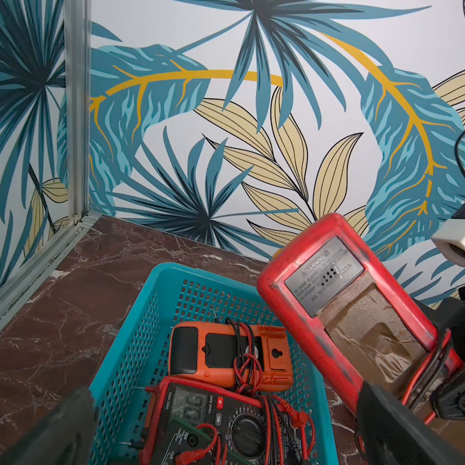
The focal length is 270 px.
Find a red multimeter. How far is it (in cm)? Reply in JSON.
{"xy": [326, 270], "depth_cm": 20.9}
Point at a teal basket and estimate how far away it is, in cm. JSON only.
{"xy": [185, 294], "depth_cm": 45.4}
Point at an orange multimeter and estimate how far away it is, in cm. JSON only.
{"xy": [204, 348], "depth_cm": 36.3}
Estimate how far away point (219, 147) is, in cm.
60.9
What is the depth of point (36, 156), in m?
0.500
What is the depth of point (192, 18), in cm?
49.6
